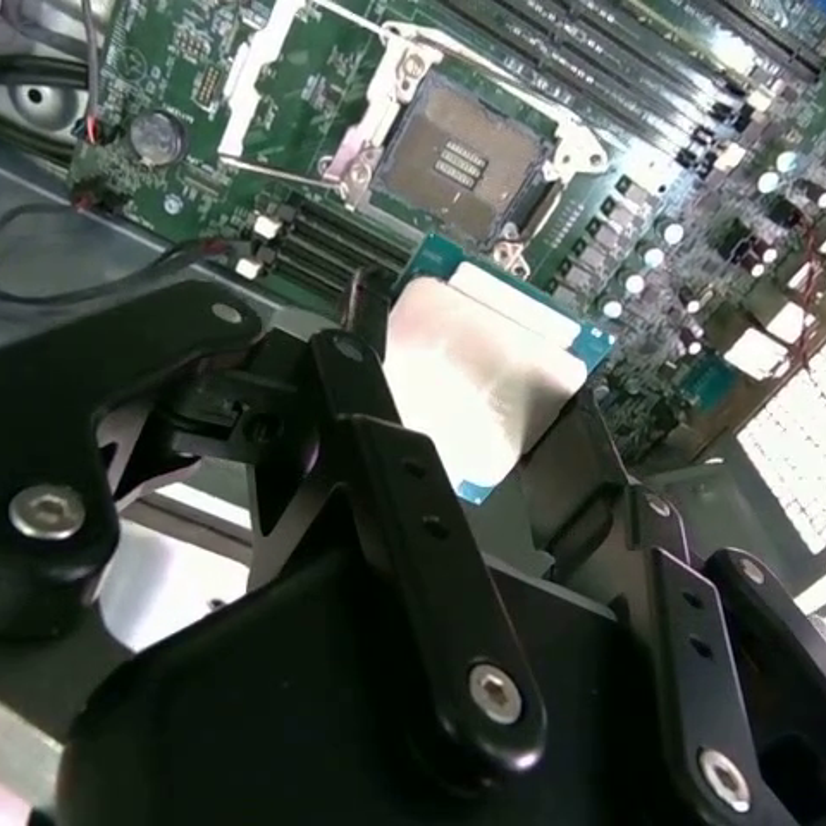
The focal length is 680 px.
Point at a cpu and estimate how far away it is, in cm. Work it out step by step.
Position in the image: (484, 377)
Opposite edges: (396, 303), (547, 425)
Apparent size = sqrt((547 - 396)**2 + (425 - 303)**2) = 194 px
Real size ~ 4.2 cm
Distance = focal length * real size / apparent size = 680 * 4.2 / 194 = 14.7 cm
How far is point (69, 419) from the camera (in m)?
0.076
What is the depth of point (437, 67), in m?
0.259
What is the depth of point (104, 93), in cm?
27.0
